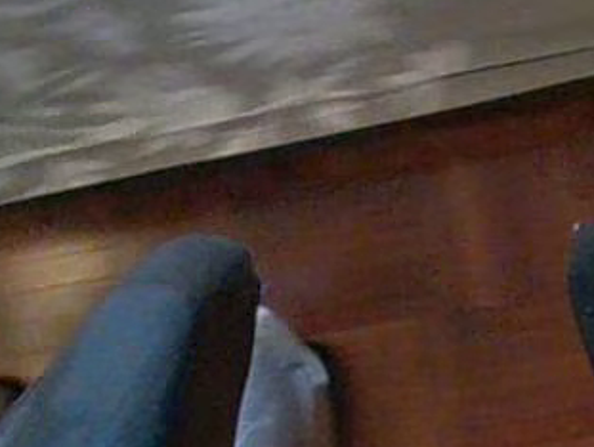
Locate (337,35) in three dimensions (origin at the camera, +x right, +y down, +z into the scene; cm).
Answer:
(2.2, -9.9, 41.8)

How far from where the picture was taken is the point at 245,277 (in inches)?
3.77

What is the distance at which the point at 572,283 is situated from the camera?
9.9 centimetres

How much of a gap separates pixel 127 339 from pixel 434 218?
604mm

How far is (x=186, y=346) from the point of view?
0.070m

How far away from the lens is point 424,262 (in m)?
0.658

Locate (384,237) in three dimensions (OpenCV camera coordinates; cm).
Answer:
(7.5, 1.3, 66.1)

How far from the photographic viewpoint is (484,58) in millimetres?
460

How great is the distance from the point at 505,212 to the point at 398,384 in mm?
179

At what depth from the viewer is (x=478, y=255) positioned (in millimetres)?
653

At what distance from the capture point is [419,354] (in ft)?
2.173

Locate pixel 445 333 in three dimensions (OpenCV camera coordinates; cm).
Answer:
(13.0, 9.6, 65.8)

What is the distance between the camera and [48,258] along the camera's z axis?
69.3 cm

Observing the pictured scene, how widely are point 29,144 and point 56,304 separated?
9.55 inches

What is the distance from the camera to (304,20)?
39.8 cm

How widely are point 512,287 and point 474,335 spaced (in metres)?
0.054
